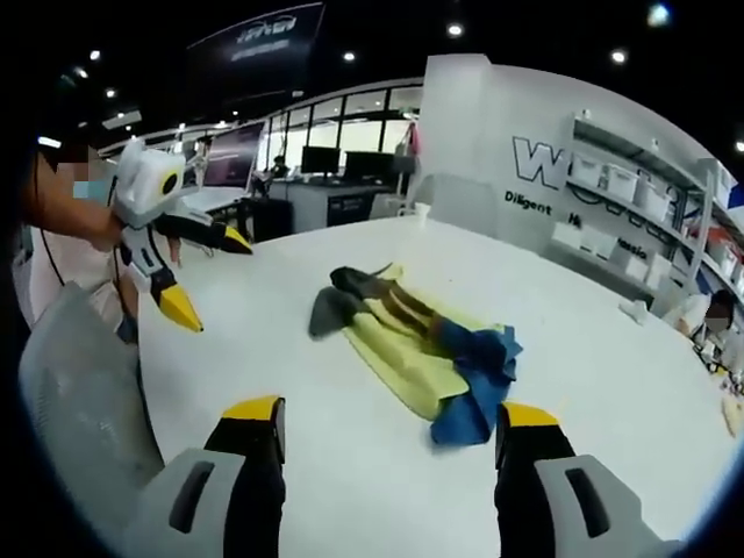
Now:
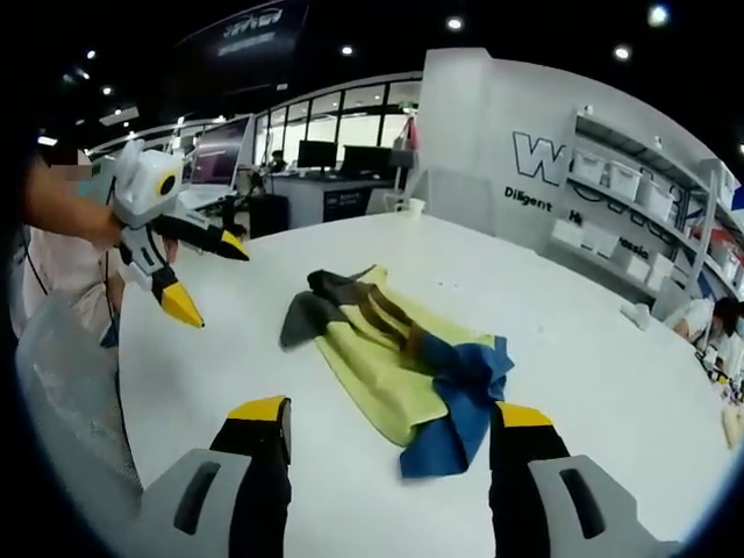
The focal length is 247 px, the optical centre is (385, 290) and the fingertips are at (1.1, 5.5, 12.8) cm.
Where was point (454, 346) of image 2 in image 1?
[473, 332]
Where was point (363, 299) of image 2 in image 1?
[385, 293]
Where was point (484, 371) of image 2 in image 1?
[498, 353]
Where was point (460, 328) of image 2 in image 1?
[476, 317]
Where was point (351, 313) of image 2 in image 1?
[375, 306]
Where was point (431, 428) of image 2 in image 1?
[456, 403]
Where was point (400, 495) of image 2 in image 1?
[430, 462]
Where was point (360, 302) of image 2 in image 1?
[383, 296]
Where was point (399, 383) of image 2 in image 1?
[424, 364]
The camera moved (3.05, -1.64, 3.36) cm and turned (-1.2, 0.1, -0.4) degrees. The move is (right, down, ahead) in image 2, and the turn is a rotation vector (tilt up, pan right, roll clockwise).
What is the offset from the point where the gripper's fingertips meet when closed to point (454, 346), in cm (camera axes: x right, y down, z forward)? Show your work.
Match in image 1: (473, 332)
Lens distortion: small
Corrected for the turn = (473, 332) rotated by (1.2, -0.1, 0.4) degrees = (472, 327)
Parallax in y = 327 - 346 = -19 px
Pixels from centre = 327 - 290 = 37 px
Depth = (focal length * move down - pixels from centre * move ahead) / parallax = (247 * (-1.64) - 37 * 3.36) / (-19) = (-405.08 - 124.32) / (-19) = -529.4 / (-19) = 27.9 cm
Right of the camera: about 8.2 cm
Down from the camera: about 6.6 cm
Offset = (right, down, depth) - fingertips = (8.2, 6.6, 27.9) - (1.1, 5.5, 12.8) = (7.1, 1.1, 15.1) cm
Is that point where the fingertips would close? no
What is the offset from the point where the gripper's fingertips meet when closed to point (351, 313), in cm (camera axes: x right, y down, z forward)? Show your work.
Match in image 1: (375, 306)
Lens distortion: small
Corrected for the turn = (375, 306) rotated by (1.2, -0.1, 0.4) degrees = (374, 301)
Parallax in x = 374 - 351 = 23 px
Pixels from centre = 374 - 385 = -11 px
Depth = (focal length * move right - pixels from centre * move ahead) / parallax = (247 * 3.05 - (-11) * 3.36) / 23 = (753.35 - (-36.96)) / 23 = 790.31 / 23 = 34.4 cm
Right of the camera = (x - centre x) * depth / focal length = (351 - 385) * 34.4 / 247 = -4.7 cm
Down from the camera = (y - centre y) * depth / focal length = (313 - 290) * 34.4 / 247 = 3.2 cm
Offset = (right, down, depth) - fingertips = (-4.7, 3.2, 34.4) - (1.1, 5.5, 12.8) = (-5.8, -2.3, 21.6) cm
Is that point where the fingertips would close? no
